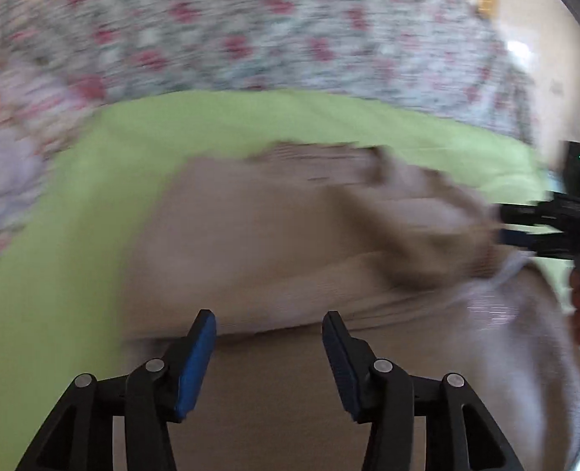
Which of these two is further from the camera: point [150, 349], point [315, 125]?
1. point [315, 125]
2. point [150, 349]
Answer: 1. point [315, 125]
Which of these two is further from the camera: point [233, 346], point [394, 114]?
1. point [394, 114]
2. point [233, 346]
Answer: 1. point [394, 114]
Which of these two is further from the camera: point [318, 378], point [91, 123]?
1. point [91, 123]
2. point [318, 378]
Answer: 1. point [91, 123]
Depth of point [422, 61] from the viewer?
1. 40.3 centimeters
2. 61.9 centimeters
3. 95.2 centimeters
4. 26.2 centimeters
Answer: 1. 40.3 centimeters
